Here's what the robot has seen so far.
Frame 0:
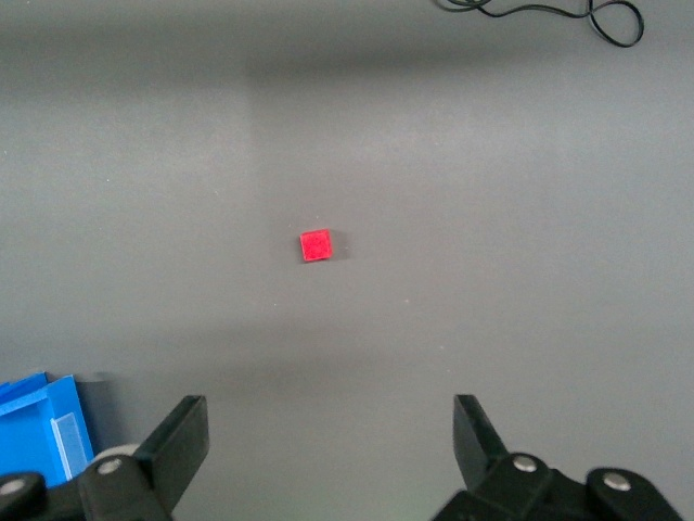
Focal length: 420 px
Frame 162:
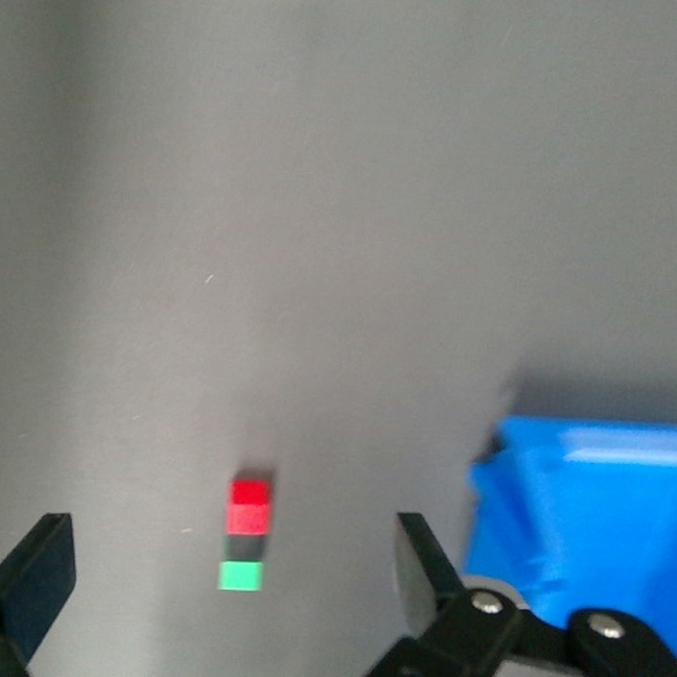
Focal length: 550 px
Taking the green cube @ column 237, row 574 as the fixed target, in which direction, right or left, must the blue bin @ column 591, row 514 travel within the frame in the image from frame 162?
Left.
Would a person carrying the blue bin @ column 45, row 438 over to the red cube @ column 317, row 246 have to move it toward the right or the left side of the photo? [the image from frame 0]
Right.
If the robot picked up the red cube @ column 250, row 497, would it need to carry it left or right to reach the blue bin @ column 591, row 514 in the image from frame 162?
Right.
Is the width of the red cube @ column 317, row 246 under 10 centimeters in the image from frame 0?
Yes.
